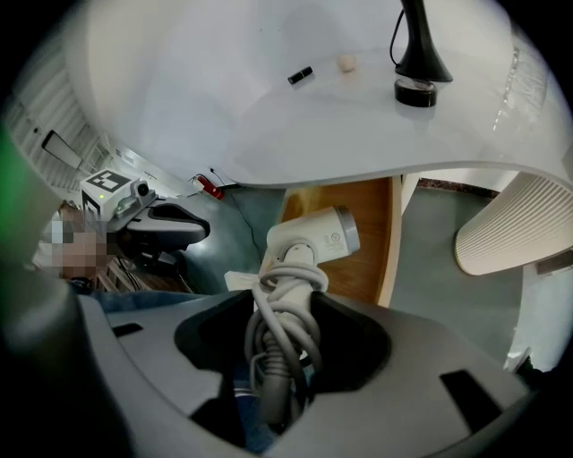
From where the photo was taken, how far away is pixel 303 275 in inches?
3.98

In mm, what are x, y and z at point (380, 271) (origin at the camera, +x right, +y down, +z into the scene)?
(182, 90, 226)

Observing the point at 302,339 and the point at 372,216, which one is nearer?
the point at 302,339

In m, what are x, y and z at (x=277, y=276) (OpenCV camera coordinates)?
(-0.008, 0.042, 0.106)

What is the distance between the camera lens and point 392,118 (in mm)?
98

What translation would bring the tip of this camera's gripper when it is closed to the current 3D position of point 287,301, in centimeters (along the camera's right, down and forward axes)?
(0.8, 0.1, -1.8)

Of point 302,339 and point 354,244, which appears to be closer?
point 302,339

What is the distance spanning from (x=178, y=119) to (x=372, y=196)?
130.8cm

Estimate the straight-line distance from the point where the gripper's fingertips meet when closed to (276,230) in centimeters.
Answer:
6.8

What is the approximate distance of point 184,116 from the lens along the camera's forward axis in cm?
66.9

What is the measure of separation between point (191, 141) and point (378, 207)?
4.560 feet

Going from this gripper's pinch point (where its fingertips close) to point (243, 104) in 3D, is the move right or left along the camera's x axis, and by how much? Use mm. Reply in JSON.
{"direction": "left", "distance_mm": 237}

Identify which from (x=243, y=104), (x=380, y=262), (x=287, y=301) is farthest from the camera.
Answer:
(x=243, y=104)

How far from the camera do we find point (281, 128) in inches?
7.63

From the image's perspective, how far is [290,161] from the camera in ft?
0.486

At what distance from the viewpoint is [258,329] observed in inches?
3.02

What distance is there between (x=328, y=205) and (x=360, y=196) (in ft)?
0.274

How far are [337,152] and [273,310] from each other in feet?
0.477

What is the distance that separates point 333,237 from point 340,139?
106 mm

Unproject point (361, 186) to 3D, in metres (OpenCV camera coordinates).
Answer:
(0.187, -0.099, 0.309)

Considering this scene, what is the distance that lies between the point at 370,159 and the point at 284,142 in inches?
4.74

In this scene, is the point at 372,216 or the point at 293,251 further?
the point at 372,216

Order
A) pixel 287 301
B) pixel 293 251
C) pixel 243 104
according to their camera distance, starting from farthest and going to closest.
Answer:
pixel 243 104
pixel 293 251
pixel 287 301

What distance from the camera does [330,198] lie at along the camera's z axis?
343 millimetres

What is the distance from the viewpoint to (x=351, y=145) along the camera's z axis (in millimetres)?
114

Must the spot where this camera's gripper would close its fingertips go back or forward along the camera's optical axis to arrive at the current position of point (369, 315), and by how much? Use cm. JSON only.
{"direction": "back", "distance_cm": 5.5}

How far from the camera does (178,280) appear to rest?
1093mm
